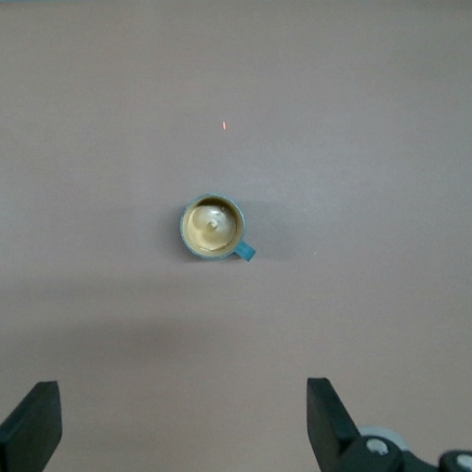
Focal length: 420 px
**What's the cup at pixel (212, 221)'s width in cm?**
Approximately 9.3 cm.

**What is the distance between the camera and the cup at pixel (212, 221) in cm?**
Maybe 62.5 cm.

